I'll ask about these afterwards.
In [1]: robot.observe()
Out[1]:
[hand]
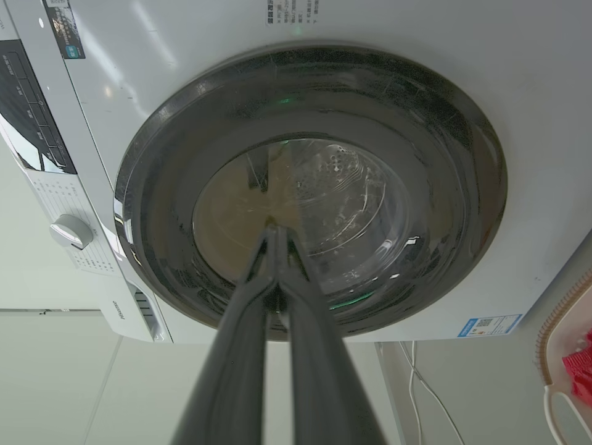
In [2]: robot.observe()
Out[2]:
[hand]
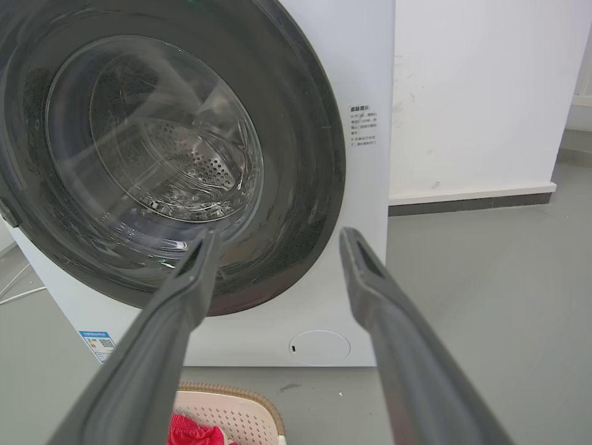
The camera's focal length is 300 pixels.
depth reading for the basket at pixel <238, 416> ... 46.3 centimeters
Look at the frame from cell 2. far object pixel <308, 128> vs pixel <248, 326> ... pixel <248, 326>
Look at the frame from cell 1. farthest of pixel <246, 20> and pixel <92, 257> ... pixel <92, 257>
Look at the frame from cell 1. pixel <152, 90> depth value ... 31.0 centimeters
